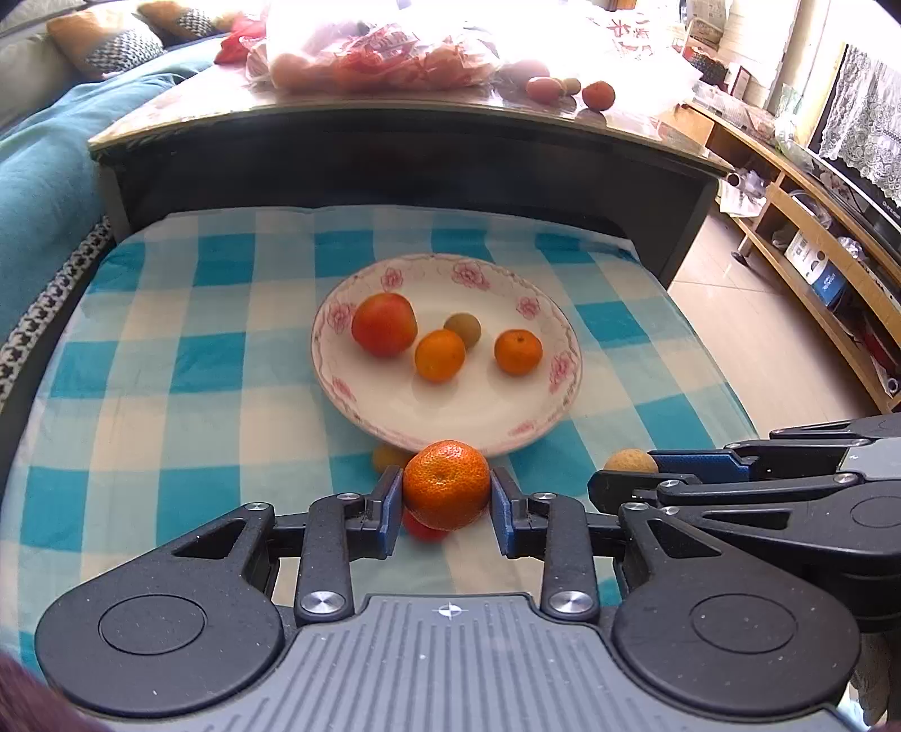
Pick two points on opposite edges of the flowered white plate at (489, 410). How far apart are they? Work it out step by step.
Physical span ~ 17.9 cm
Opposite edges: (311, 344), (581, 363)
Span in the image = sqrt((581 - 311)**2 + (363 - 344)**2) = 271 px
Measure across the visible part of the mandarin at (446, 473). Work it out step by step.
Physical span ~ 3.2 cm
Opposite edges: (446, 440), (446, 530)
Span in the image = 530 - 440 = 90 px
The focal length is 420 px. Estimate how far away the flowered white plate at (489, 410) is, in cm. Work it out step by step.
Distance from the camera = focal length * physical span / span in the image = 420 * 17.9 / 271 = 27.7 cm
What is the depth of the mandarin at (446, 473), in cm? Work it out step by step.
Distance from the camera = focal length * physical span / span in the image = 420 * 3.2 / 90 = 14.9 cm
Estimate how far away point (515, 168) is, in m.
0.352
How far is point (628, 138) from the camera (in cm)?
31.6
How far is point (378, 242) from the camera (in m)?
0.375
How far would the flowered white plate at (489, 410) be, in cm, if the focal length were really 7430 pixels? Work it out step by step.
Distance from the camera = focal length * physical span / span in the image = 7430 * 17.9 / 271 = 490.8 cm
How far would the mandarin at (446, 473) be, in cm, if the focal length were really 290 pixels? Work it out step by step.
Distance from the camera = focal length * physical span / span in the image = 290 * 3.2 / 90 = 10.3 cm
